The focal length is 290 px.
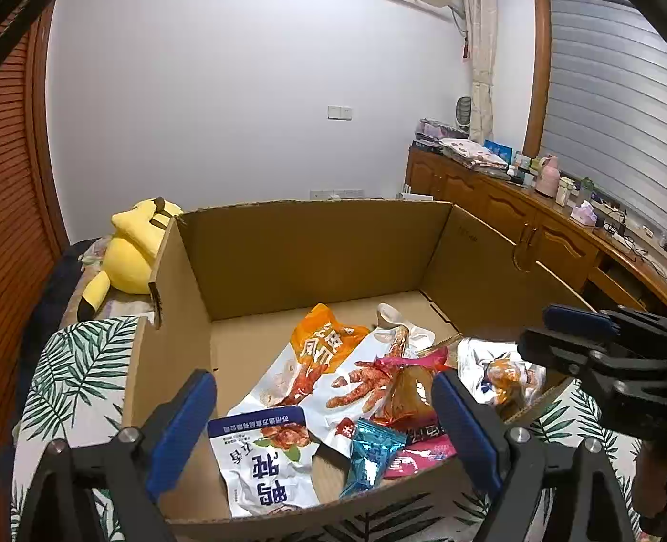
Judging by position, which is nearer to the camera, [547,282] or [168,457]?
[168,457]

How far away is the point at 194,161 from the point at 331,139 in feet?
3.013

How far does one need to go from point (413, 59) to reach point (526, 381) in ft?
7.520

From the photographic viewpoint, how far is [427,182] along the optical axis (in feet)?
6.511

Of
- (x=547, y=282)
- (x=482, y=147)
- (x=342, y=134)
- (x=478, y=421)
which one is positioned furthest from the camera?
(x=342, y=134)

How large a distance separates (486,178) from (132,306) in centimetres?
174.2

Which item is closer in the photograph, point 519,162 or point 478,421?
point 478,421

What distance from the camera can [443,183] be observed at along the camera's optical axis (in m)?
1.812

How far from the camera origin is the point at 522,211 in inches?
49.78

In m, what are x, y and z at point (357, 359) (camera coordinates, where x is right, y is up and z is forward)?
(0.021, -0.076, 0.246)

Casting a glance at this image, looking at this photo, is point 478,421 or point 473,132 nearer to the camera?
point 478,421

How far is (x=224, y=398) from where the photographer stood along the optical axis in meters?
0.219

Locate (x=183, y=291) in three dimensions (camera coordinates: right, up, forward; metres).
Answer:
(-0.118, -0.014, 0.210)

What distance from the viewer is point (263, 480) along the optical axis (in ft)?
0.464

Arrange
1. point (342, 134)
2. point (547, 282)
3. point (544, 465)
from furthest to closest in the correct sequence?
point (342, 134), point (547, 282), point (544, 465)

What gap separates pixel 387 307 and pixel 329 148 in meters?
1.829

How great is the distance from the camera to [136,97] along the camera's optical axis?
1219 millimetres

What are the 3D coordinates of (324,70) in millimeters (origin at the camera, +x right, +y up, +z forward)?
(-47, 1303, 1579)

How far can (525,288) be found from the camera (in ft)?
0.770

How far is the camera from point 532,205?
120.1cm

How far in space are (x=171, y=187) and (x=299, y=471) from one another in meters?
1.916

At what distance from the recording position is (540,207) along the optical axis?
45.39 inches

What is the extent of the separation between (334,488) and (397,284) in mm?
252
